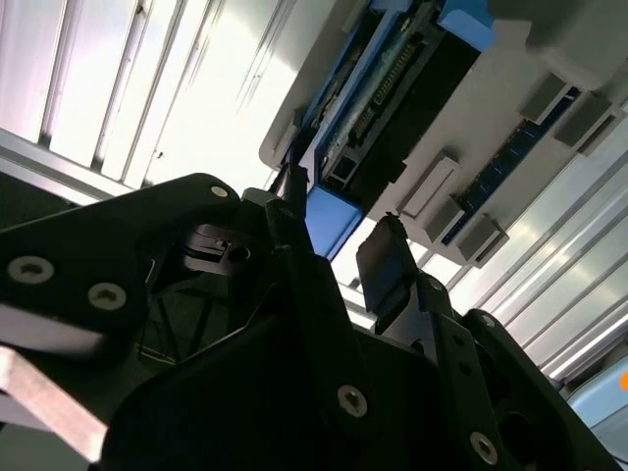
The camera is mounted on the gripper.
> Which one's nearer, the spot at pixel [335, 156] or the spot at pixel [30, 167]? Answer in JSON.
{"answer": "spot at pixel [335, 156]"}
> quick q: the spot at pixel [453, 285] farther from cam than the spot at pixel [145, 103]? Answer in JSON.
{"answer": true}
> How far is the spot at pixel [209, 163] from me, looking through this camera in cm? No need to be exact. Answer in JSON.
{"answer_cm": 30}
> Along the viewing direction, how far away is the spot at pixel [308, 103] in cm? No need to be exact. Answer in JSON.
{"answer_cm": 27}
